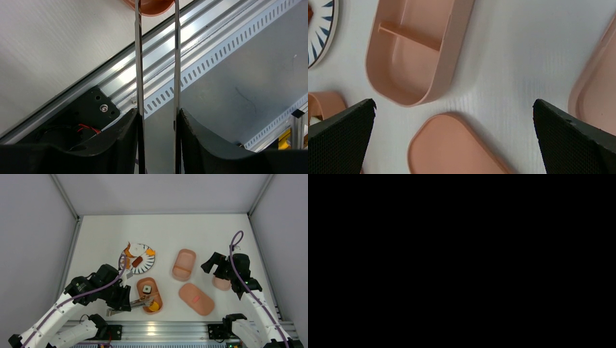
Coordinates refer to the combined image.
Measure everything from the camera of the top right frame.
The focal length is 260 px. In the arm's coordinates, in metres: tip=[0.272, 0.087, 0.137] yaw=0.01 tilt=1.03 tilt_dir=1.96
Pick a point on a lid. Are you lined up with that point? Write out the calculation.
Lid: at (465, 172)
Spot straight below the gripper: (520, 93)
Offset right in the picture ≈ -0.058 m
Offset up in the picture ≈ -0.086 m
Picture right, in the arm's axes = (cos(yaw), sin(yaw)) = (cos(0.01), sin(0.01)) = (1.000, 0.010)
Picture up, in the arm's axes = (-sin(yaw), cos(yaw)) = (-0.010, 1.000)
Move = offset right × picture right + offset up × picture up = -0.058 × (1.000, 0.010) + (-0.086) × (-0.010, 1.000) = (-0.057, -0.087) m
Target = tip + move = (0.272, 0.087) + (-0.057, -0.087) = (0.215, 0.000) m
Distance to move = √((-0.057)² + (-0.087)²) = 0.104 m
Lined up (within 0.02 m)? 0.104 ≥ 0.02, so no
